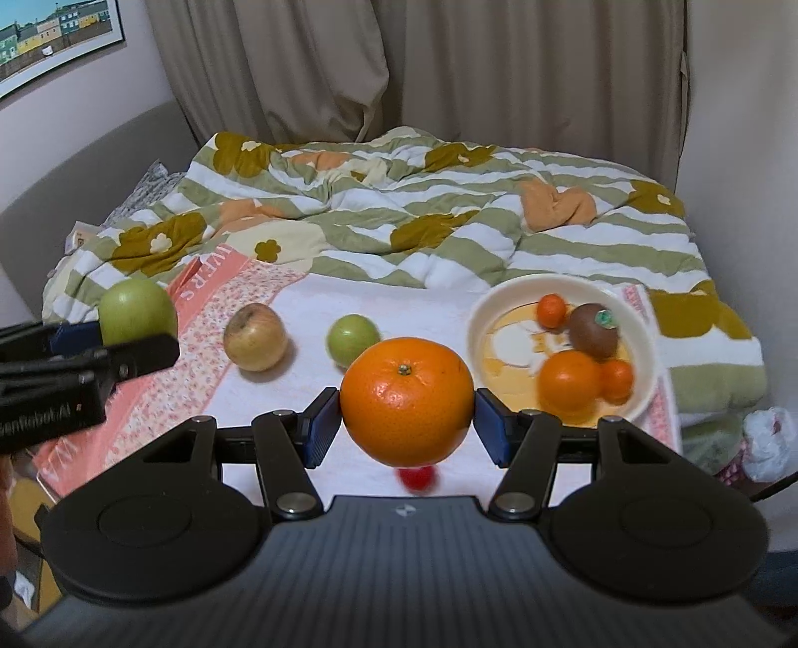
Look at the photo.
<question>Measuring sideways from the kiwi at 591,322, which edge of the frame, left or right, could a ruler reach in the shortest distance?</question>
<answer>right</answer>
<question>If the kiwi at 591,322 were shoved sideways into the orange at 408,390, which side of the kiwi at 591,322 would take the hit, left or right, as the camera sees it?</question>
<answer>left</answer>
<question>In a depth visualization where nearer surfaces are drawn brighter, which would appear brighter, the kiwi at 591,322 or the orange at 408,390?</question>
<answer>the orange</answer>
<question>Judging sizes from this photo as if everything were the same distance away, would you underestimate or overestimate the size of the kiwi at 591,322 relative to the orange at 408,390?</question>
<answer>underestimate</answer>
